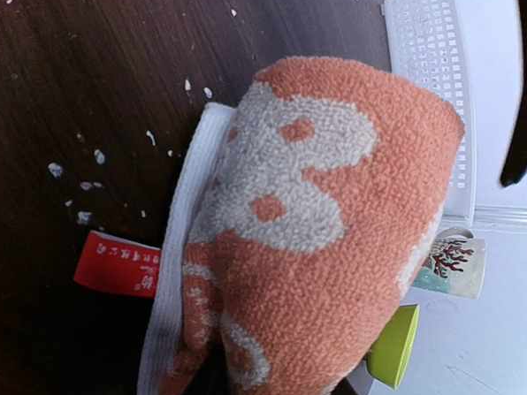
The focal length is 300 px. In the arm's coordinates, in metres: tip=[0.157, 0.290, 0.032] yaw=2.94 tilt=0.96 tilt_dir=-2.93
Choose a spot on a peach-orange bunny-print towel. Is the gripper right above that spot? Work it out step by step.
Peach-orange bunny-print towel: pixel (316, 222)
Going straight down, the gripper lands at: (206, 331)
Offset right in the picture: about -0.016 m, after correcting for the viewing angle (in raw pixels, the point is right of the landing spot)
Offset up in the picture: about 0.052 m
Picture right, in the arm's axes = (cos(yaw), sin(yaw)) = (cos(2.94), sin(2.94)) = (-0.980, 0.200)
Picture up, in the arm's axes = (-sin(yaw), cos(yaw)) = (-0.200, -0.980)
Move = offset right * picture right + offset up * picture up = -0.016 * (-0.980, 0.200) + 0.052 * (-0.200, -0.980) = (0.005, -0.054) m
Goal = tip + move = (0.157, 0.290) + (0.005, -0.054) = (0.162, 0.236) m
Length of the move = sqrt(0.005^2 + (-0.054)^2) = 0.054 m
Lined up (within 0.02 m)? 0.054 >= 0.02, so no
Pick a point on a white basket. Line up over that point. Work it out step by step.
White basket: pixel (422, 21)
Going straight down, the gripper lands at: (206, 331)
Offset right in the picture: about 0.302 m
Offset up in the picture: about 0.257 m
Picture right, in the arm's axes = (cos(yaw), sin(yaw)) = (cos(2.94), sin(2.94)) = (-0.980, 0.200)
Picture up, in the arm's axes = (-sin(yaw), cos(yaw)) = (-0.200, -0.980)
Move = offset right * picture right + offset up * picture up = 0.302 * (-0.980, 0.200) + 0.257 * (-0.200, -0.980) = (-0.347, -0.191) m
Goal = tip + move = (0.157, 0.290) + (-0.347, -0.191) = (-0.190, 0.099) m
Length of the move = sqrt((-0.347)^2 + (-0.191)^2) = 0.396 m
Lined up before the move (within 0.02 m)? 0.396 >= 0.02, so no
